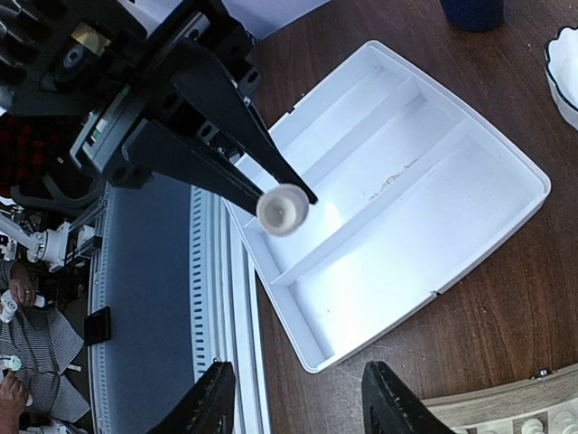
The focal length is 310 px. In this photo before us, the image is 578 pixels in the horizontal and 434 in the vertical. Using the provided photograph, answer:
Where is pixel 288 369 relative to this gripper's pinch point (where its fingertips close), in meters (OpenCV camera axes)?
(-0.007, 0.117, 0.221)

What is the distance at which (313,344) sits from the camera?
294mm

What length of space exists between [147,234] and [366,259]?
1.404ft

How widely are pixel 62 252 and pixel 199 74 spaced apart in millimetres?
987

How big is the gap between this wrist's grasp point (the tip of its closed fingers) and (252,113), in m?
0.101

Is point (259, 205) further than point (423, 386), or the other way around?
point (423, 386)

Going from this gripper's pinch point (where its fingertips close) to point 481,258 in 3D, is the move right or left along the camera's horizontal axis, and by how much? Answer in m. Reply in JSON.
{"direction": "right", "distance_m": 0.154}

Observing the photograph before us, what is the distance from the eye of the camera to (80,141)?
0.372ft

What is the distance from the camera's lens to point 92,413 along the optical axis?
21.02 inches

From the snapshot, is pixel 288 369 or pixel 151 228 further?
pixel 151 228

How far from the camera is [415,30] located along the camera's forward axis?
0.343 metres

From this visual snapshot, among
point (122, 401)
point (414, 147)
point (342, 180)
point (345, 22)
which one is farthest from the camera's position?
point (122, 401)

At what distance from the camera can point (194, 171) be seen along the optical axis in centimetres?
11.7

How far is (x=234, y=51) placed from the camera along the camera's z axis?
0.139 meters

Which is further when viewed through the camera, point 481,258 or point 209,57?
point 481,258

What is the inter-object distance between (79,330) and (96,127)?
0.918 m

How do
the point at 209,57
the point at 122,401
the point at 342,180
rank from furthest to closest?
the point at 122,401
the point at 342,180
the point at 209,57

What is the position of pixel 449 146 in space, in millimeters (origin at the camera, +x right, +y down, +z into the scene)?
(154, -67, 273)

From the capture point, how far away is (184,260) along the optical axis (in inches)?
17.93

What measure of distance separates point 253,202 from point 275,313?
0.819ft

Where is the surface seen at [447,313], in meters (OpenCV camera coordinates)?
(0.139, 0.089, 0.244)

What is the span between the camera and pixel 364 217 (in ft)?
0.988

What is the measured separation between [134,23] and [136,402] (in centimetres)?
59.9

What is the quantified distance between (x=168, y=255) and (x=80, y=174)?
1.021 metres

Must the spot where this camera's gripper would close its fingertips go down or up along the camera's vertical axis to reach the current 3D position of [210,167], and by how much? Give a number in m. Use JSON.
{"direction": "up", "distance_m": 0.073}

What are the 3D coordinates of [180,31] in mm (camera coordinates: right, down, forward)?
(-49, -80, 111)

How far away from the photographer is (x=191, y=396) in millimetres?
69
